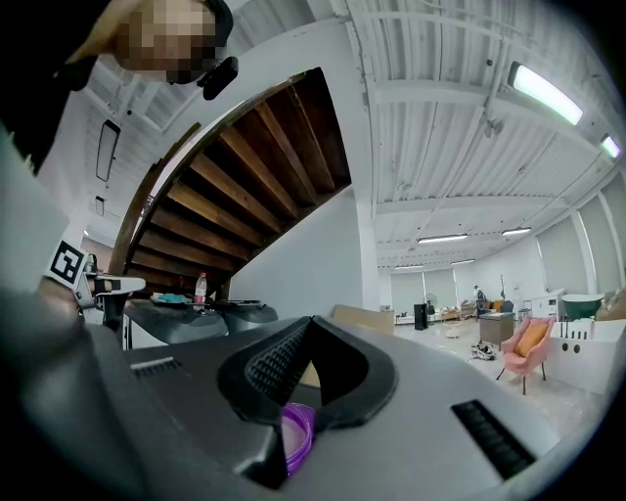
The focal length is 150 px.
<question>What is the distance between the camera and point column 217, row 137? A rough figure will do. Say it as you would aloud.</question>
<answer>Sixty-eight centimetres.</answer>
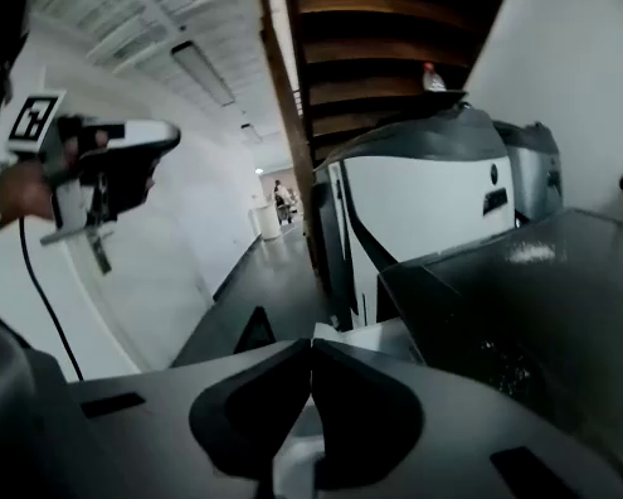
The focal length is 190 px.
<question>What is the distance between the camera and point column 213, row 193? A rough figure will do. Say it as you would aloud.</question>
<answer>Two hundred twenty-seven centimetres.</answer>
